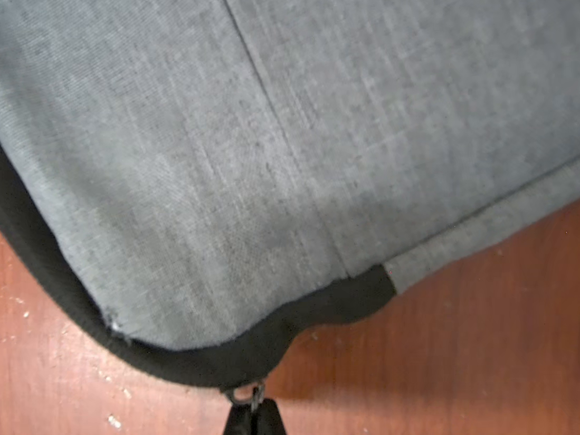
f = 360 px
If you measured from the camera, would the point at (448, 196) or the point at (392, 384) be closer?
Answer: the point at (448, 196)
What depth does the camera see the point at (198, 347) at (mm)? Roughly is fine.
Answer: 95 millimetres
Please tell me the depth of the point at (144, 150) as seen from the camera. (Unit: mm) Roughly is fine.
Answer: 87 millimetres
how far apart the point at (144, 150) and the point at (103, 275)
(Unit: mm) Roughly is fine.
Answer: 33 millimetres
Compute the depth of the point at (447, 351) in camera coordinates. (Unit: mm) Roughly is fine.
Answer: 119 millimetres
